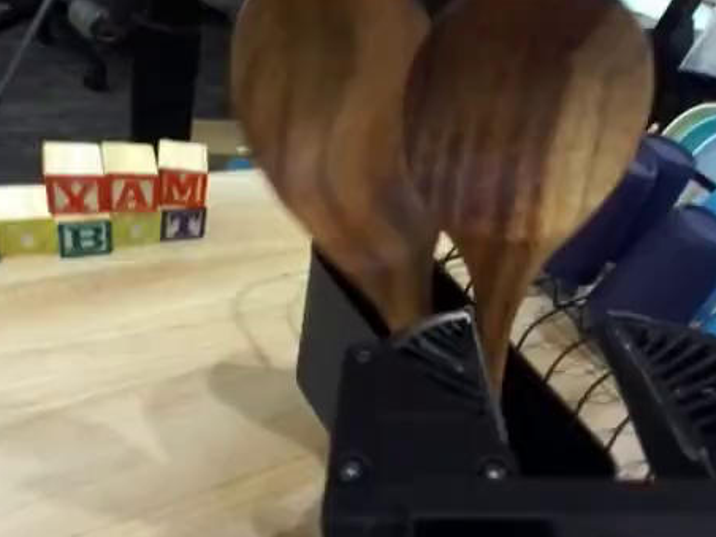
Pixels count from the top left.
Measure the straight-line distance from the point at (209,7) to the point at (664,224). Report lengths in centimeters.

Around 302.7 cm, point to point.

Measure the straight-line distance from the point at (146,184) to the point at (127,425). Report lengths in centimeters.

Around 14.9 cm, point to point.

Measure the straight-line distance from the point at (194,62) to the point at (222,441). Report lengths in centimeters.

Around 138.4 cm, point to point.

